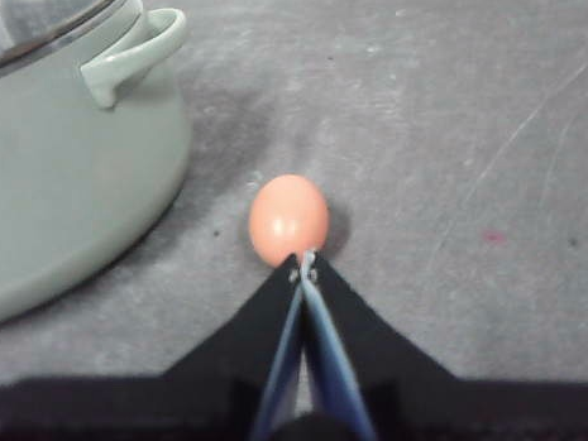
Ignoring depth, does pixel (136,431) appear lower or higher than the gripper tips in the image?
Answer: Lower.
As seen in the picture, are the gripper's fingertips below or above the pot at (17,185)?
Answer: Below.
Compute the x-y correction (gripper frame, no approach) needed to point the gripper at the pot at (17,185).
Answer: Left: 132 mm, then down: 35 mm.
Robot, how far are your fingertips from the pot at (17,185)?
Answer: 186 mm.
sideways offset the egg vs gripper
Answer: Left: 7 mm.
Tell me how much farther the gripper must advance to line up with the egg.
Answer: 143 mm.
